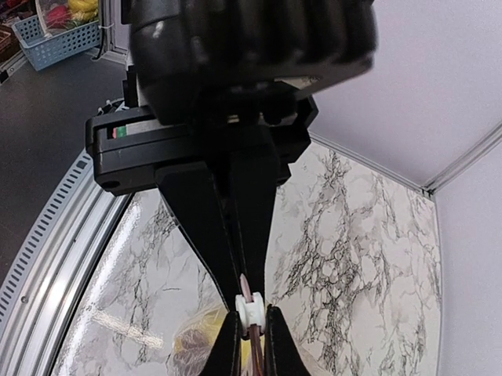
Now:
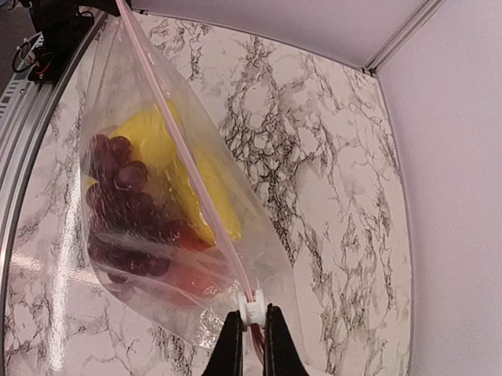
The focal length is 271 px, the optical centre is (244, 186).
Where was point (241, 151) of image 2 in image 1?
[309, 277]
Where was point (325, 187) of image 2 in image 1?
[375, 316]
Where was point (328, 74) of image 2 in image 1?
[393, 198]
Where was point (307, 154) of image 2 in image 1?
[365, 284]
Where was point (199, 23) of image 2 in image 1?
hidden
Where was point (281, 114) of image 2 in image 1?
[349, 242]
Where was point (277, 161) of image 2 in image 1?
[339, 289]
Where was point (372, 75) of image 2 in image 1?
[430, 197]
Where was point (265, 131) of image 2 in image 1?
[333, 258]
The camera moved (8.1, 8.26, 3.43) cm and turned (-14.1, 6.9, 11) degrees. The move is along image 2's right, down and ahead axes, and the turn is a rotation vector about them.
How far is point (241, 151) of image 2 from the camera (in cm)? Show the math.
Same point in image 1: (309, 277)
Lens distortion: too large to triangulate
Depth ≈ 44.2 cm
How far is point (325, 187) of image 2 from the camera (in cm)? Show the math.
Same point in image 1: (375, 316)
Lens distortion: too large to triangulate
Depth ≈ 46.5 cm
